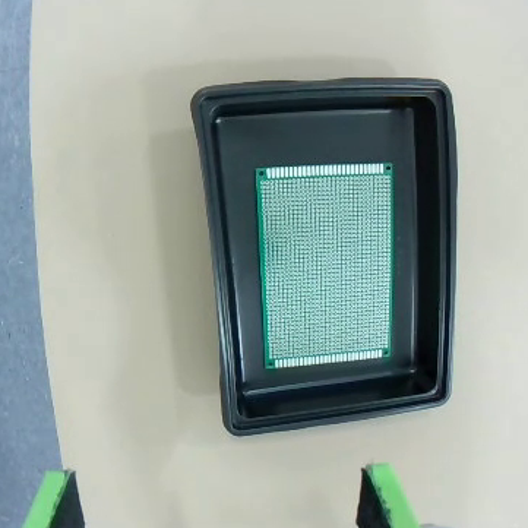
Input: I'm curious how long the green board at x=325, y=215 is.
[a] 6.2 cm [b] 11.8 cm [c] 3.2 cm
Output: [b] 11.8 cm
